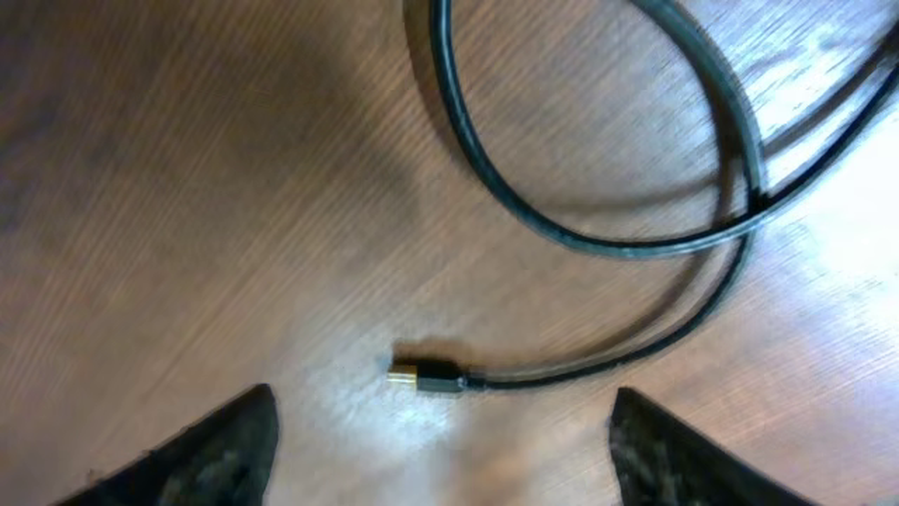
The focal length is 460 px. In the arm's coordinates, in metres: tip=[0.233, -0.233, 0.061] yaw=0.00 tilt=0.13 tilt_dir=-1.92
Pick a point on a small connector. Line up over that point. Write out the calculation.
Small connector: at (436, 374)
Going straight down, the gripper lands at: (456, 242)
Offset right in the picture ≈ -0.008 m
Offset up in the picture ≈ -0.063 m
Picture right, in the arm's axes = (cos(yaw), sin(yaw)) = (cos(0.00), sin(0.00)) = (1.000, 0.000)
Picture up, in the arm's axes = (-sin(yaw), cos(yaw)) = (0.000, 1.000)
Move = offset right × picture right + offset up × picture up = -0.008 × (1.000, 0.000) + (-0.063) × (0.000, 1.000) = (-0.008, -0.063) m
Goal = tip + move = (0.233, -0.233) + (-0.008, -0.063) = (0.225, -0.296) m
Distance to move = √((-0.008)² + (-0.063)²) = 0.064 m
Lined up to begin with (within 0.02 m)? 0.064 ≥ 0.02, so no
